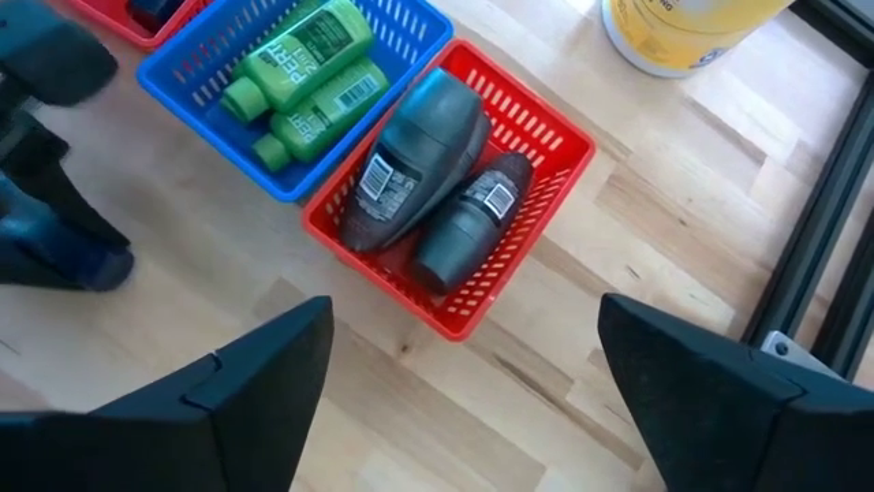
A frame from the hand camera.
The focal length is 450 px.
[request] Which side edge, right or left, could the blue basket at (183, 74) reach only after the longer sideways trip? Format: JSON
[reply] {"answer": "right"}
[request] If you stood beside the camera facing the same way as the lens, which side is the blue basket at (183, 74) on, right or left? Format: JSON
[reply] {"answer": "left"}
